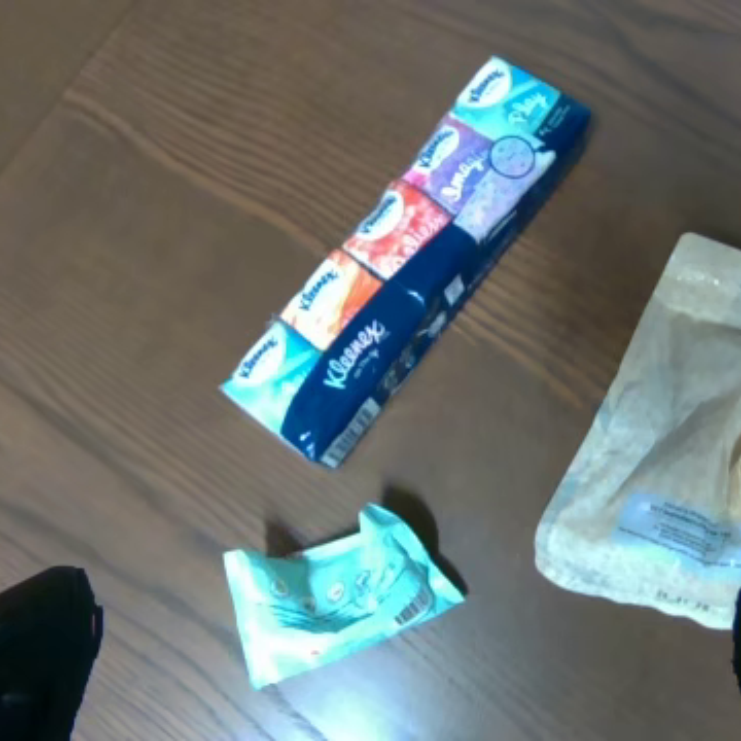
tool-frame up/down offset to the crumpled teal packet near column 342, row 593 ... down: 8.1 inches
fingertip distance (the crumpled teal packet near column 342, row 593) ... 11.7 inches
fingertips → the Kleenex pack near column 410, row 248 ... 12.1 inches
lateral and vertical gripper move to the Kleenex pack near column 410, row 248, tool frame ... left: 0.1 inches, then down: 1.3 inches
